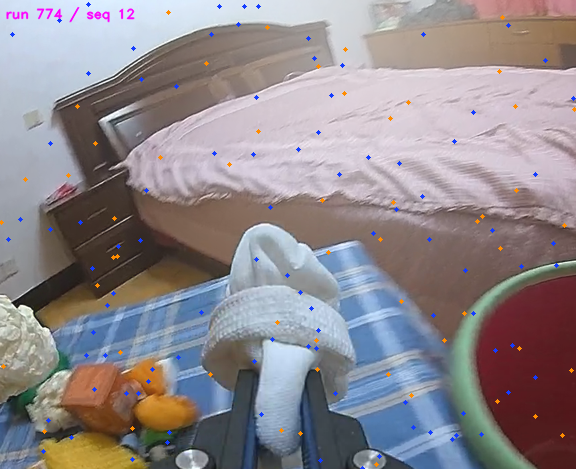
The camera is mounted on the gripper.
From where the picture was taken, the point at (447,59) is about 285.1 cm away.
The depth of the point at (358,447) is 7.9 cm.
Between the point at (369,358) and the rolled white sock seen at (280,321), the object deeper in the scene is the point at (369,358).
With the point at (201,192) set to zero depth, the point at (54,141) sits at 55.3 cm.
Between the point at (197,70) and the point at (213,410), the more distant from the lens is the point at (197,70).
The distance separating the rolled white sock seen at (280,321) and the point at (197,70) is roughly 254.5 cm.
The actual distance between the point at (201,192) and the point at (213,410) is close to 113.2 cm.
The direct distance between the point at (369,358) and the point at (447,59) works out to 316.2 cm.
